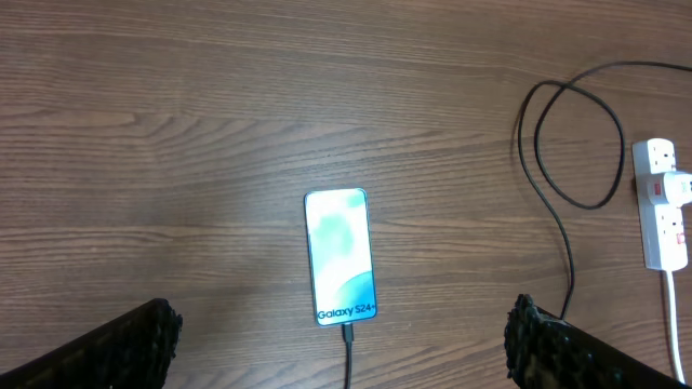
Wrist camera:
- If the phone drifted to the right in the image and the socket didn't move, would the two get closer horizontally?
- yes
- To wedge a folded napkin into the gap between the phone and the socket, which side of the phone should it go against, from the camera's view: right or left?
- right
